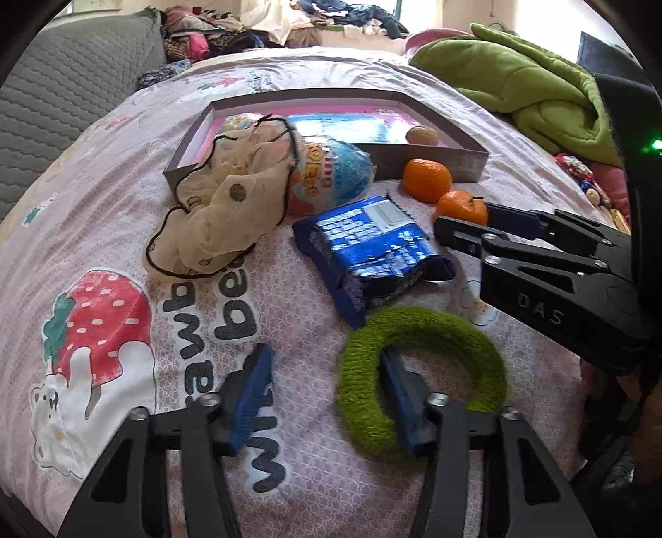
Q: distance between the surface at column 348, row 272 and the surface at column 275, row 167? In cm, please. 6 cm
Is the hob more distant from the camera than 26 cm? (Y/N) I can't tell, because I don't see any hob.
Depth of the surface at column 218, row 150 from the viewer? In cm, please. 13 cm
What's the z-distance of the blue biscuit packet from the camera? In cm, please. 12 cm
So how far away from us is the beige drawstring pouch in this picture? In cm, please. 10 cm
